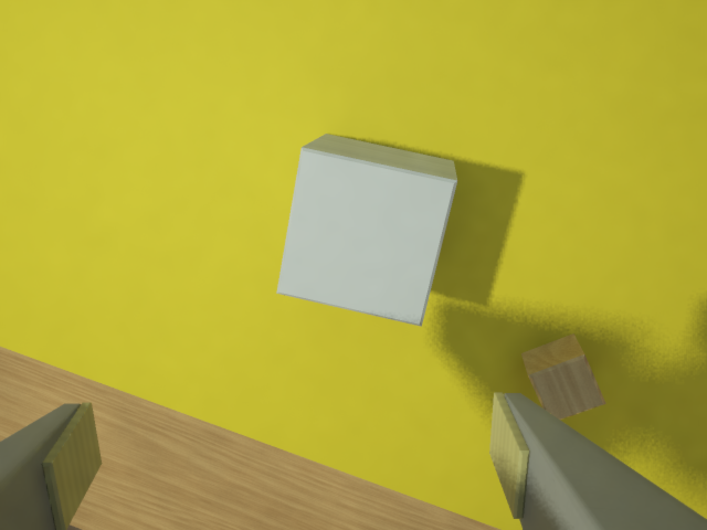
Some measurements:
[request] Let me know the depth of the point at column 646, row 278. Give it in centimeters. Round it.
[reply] 28 centimeters
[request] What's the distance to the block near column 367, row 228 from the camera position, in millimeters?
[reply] 229 millimeters
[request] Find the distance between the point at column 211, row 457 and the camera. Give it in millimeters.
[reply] 329 millimeters
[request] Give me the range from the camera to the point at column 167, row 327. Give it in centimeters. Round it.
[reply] 31 centimeters
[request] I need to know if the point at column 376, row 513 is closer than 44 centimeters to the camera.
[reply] Yes
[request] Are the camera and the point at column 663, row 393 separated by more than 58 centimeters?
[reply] No
